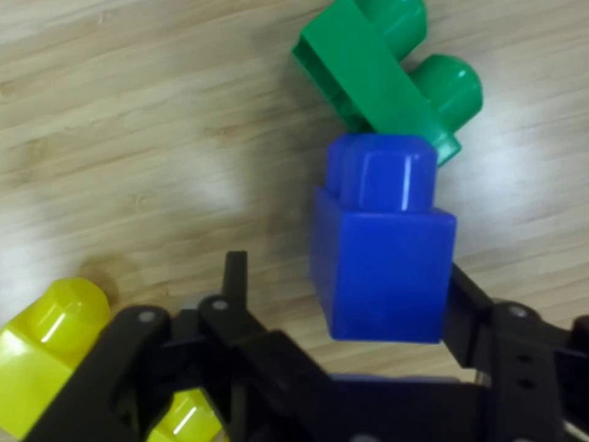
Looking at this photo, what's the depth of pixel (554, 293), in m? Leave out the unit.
0.198
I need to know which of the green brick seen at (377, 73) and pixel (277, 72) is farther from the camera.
pixel (277, 72)
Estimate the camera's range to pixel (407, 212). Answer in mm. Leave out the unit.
124
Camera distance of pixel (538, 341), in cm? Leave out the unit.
11.3
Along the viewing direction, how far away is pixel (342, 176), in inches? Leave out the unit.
5.5
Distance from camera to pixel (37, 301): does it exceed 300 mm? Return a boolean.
false
